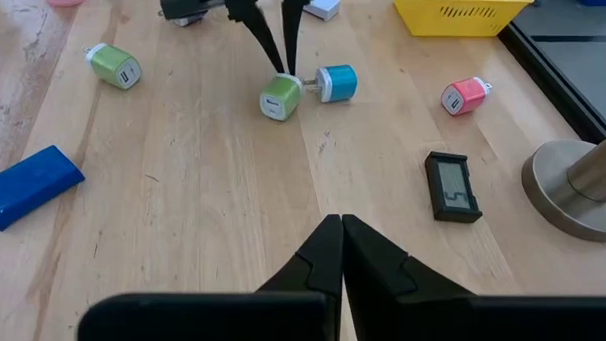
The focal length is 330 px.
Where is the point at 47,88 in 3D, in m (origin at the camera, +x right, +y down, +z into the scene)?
(-0.243, -0.078, 0.309)

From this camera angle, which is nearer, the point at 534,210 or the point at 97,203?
the point at 97,203

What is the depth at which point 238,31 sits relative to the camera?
0.390 m

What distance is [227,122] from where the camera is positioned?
0.308 metres

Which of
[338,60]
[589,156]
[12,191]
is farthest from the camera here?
[338,60]

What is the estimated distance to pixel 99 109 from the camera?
0.302 m

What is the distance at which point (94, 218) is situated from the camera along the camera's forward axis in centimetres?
24.2

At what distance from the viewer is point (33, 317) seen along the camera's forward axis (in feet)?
0.663

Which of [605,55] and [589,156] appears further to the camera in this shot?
[605,55]

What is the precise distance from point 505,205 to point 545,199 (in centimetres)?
3.1

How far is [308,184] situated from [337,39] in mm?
218

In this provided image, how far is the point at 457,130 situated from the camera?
1.089 feet

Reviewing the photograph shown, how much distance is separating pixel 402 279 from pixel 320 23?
41.3 cm

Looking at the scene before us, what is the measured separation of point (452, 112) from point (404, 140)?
7.0 centimetres

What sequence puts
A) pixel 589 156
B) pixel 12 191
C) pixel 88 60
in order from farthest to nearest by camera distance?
pixel 88 60 > pixel 589 156 > pixel 12 191

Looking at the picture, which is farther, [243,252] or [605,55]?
[605,55]

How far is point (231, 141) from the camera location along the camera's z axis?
0.296 metres

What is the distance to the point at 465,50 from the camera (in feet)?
1.364

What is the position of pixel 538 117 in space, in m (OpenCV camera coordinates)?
(0.265, -0.060, 0.357)

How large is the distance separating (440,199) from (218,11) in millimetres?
347

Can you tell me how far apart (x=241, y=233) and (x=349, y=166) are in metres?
0.112

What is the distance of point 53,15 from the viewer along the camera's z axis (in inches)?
14.68

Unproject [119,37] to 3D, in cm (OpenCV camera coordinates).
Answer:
(-20.5, -14.9, 36.3)
